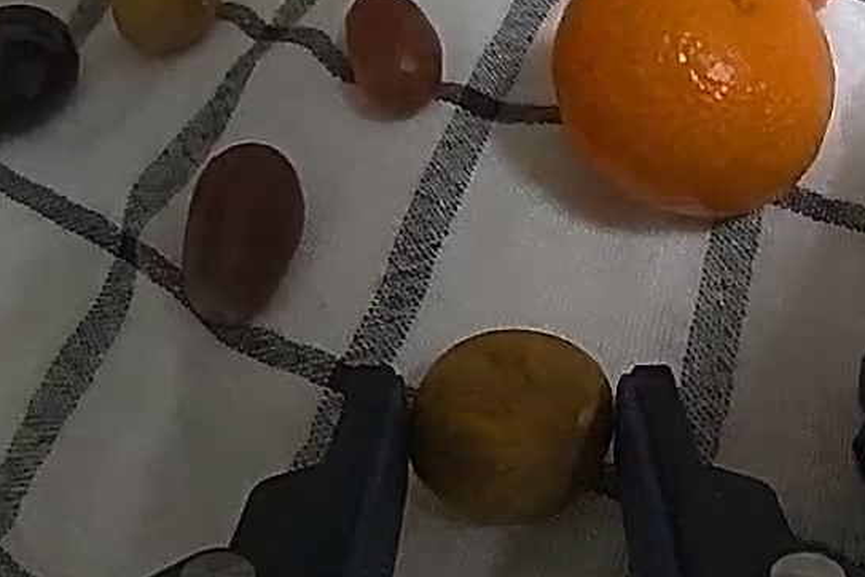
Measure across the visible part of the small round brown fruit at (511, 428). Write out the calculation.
Real size ≈ 2.6 cm
Edges: (511, 330), (511, 525)
Size in the image = 525 − 330 = 195 px
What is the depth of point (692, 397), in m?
0.14
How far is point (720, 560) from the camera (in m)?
0.08
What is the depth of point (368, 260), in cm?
16.2
